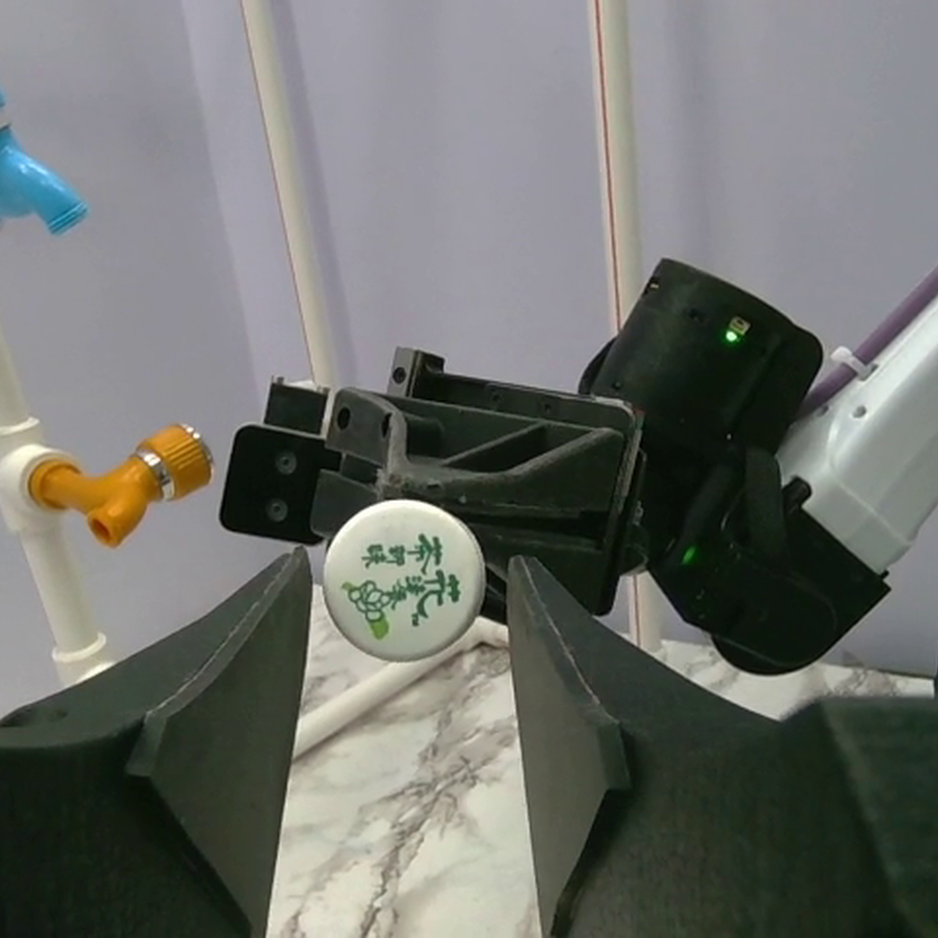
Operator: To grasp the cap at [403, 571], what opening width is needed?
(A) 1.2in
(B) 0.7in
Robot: (A) 1.2in
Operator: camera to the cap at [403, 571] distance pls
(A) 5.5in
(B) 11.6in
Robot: (A) 5.5in
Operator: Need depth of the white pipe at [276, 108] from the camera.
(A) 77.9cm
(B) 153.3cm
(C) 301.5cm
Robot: (A) 77.9cm
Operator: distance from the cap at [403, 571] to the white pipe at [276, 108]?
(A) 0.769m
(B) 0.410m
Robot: (A) 0.769m
